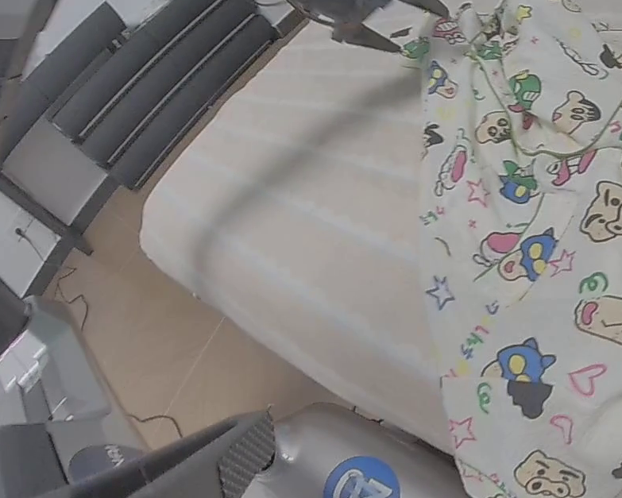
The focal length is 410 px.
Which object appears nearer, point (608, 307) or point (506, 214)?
point (608, 307)

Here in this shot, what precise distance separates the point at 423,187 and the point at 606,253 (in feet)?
0.59

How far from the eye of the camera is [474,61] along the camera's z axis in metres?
0.39

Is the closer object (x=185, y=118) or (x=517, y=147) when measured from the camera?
(x=517, y=147)

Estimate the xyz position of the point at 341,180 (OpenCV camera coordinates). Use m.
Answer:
(0.033, -0.076, 0.463)

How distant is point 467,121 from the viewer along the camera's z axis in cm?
35.7

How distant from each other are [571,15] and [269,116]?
488mm

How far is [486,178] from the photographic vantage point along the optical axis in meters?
0.33

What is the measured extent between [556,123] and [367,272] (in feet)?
0.69

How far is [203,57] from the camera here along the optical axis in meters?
2.12

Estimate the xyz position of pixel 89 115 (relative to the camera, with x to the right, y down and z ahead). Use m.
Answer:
(-1.089, -0.592, 1.904)

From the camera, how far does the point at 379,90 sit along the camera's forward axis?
0.53m

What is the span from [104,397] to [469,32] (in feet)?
1.76

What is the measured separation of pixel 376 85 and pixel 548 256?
0.38 metres

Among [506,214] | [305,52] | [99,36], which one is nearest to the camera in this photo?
[506,214]

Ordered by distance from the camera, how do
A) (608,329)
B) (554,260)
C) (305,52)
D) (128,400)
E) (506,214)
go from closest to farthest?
(608,329)
(554,260)
(506,214)
(305,52)
(128,400)

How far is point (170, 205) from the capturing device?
69.5cm

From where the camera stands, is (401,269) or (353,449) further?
(353,449)

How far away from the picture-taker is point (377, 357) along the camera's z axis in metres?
0.33

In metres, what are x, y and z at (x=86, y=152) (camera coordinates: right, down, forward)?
(-1.129, -0.439, 1.992)

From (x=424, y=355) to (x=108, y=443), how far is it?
0.25 m

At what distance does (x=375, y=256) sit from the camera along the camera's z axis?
375mm

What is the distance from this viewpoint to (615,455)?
0.17 meters
